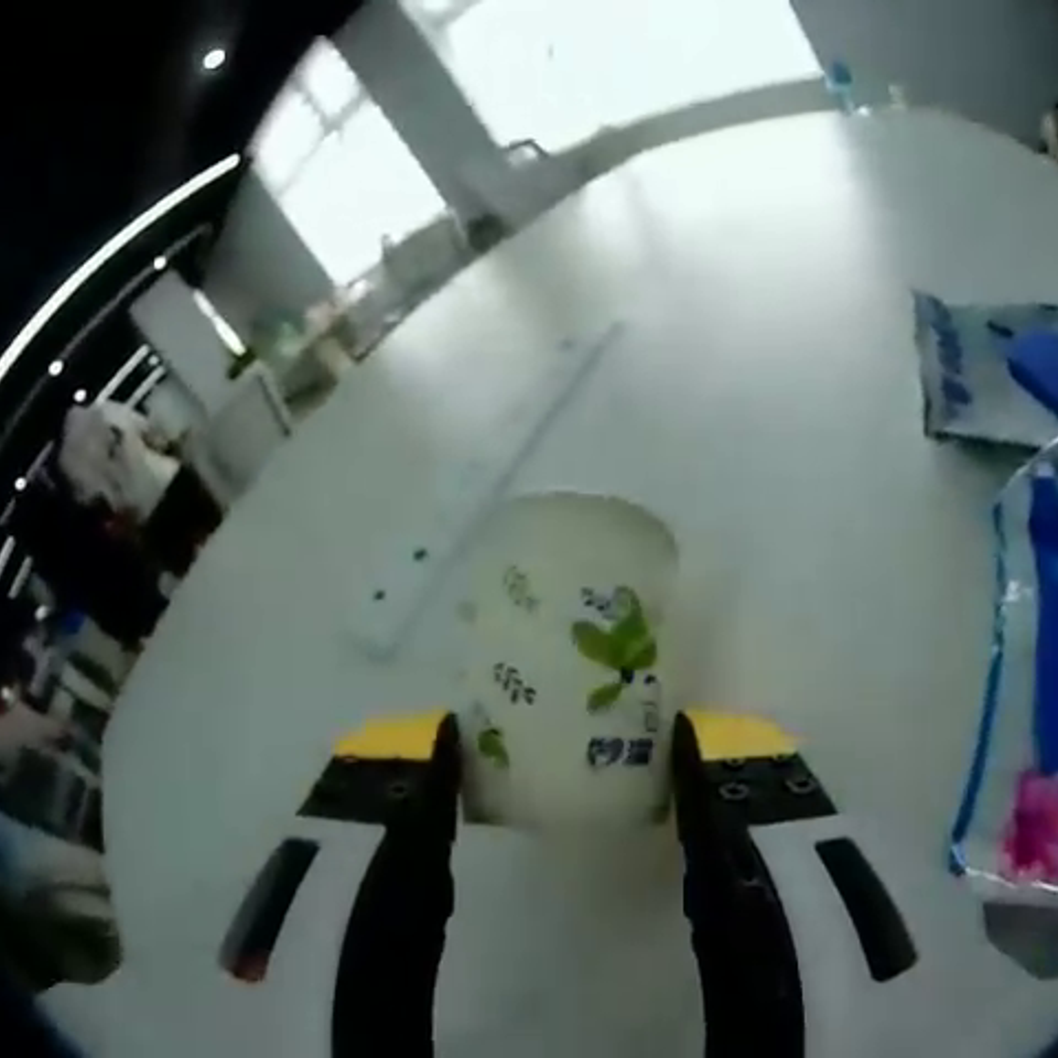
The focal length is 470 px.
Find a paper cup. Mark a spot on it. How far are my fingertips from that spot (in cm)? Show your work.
Where the fingertips would meet: at (552, 697), depth ≈ 12.4 cm
Paper cup: at (565, 662), depth ≈ 9.7 cm
Forward = object depth - fingertip depth = 9.7 - 12.4 = -2.7 cm
Right of the fingertips ≈ 0.3 cm
Down from the fingertips ≈ -1.9 cm
Distance = sqrt(forward^2 + right^2 + down^2) = sqrt((-2.7)^2 + 0.3^2 + (-1.9)^2) = 3.3 cm
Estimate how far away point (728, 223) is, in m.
0.393
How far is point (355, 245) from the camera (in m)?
3.116
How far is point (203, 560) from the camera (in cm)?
55.5
